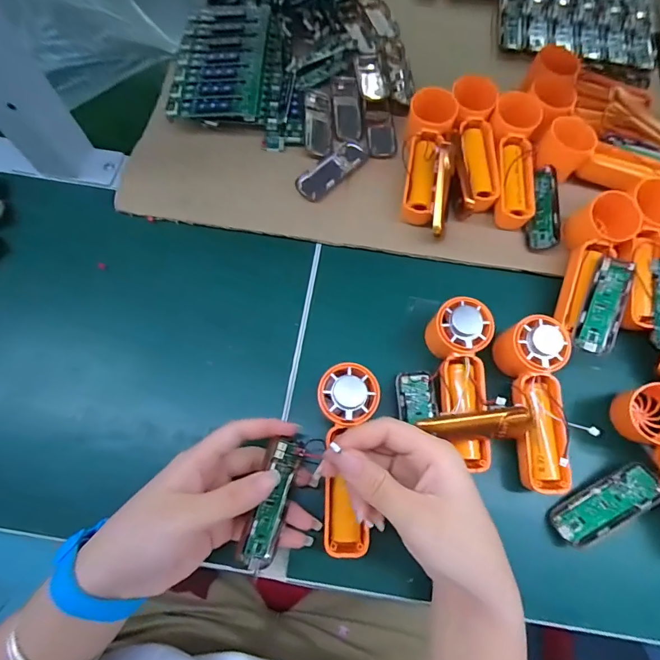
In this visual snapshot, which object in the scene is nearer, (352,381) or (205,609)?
(352,381)

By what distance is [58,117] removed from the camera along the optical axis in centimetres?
36.5

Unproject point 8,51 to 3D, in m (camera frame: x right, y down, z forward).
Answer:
(-0.256, -0.222, 0.333)

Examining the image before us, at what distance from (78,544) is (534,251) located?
413mm

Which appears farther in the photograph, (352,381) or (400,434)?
(352,381)

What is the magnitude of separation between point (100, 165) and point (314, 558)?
1.345 feet

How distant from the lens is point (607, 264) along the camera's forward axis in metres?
0.336

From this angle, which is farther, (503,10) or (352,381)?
(503,10)

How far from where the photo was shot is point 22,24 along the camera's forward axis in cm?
36.6

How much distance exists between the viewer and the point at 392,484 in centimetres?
23.8

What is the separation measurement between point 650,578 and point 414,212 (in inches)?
13.63

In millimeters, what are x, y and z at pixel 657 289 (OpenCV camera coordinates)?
(276, -34, 345)

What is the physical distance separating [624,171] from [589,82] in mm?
114

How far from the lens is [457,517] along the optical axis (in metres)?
0.228

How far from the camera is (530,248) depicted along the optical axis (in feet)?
1.234

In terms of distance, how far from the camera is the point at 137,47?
471 mm

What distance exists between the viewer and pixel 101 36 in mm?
455

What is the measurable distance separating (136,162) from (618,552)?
53.3cm

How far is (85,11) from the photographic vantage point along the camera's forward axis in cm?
44.2

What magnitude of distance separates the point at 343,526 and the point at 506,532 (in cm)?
13.7

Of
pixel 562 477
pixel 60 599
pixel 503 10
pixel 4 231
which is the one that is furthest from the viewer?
pixel 503 10

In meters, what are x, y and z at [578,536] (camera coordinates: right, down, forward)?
(0.180, 0.149, 0.297)

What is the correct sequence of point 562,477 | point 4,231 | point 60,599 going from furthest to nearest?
1. point 4,231
2. point 562,477
3. point 60,599
